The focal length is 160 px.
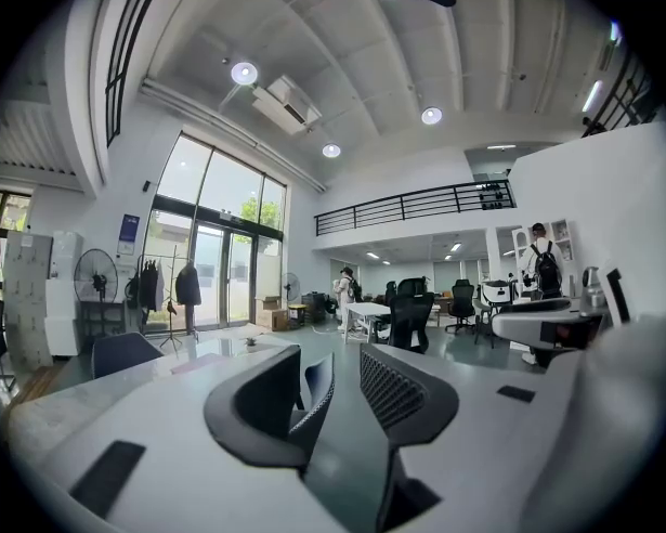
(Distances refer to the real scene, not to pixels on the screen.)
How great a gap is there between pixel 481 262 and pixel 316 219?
9145 millimetres

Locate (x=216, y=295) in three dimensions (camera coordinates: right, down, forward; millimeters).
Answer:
(-2782, 689, 3395)

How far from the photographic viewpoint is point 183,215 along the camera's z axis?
9.004 ft

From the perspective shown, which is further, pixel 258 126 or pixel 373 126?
pixel 373 126

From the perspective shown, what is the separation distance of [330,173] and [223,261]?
17.064 feet

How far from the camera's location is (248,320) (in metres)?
4.033

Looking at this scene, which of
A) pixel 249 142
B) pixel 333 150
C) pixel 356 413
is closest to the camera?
pixel 356 413

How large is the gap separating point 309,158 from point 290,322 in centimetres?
604.0

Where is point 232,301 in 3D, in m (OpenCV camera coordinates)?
(-2.533, 0.892, 3.707)

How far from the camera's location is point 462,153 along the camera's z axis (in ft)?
12.189

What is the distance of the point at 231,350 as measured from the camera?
85.1cm

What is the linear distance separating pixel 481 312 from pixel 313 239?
17.958ft

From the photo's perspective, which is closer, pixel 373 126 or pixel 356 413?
pixel 356 413

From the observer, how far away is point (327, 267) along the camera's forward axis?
6802mm

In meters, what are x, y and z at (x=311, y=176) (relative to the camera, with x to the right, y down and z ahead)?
(-0.802, -3.373, 5.619)

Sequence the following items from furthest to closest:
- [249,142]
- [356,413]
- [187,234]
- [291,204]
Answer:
[291,204], [249,142], [187,234], [356,413]

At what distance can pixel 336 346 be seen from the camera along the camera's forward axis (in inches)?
114.52

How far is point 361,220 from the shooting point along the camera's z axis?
538.1 centimetres

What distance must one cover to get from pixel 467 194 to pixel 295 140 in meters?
5.855

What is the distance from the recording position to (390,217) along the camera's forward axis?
4.887 metres

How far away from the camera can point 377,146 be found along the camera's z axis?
5182mm

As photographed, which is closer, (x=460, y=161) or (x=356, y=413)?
(x=356, y=413)

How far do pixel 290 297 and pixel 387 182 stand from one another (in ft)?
15.914
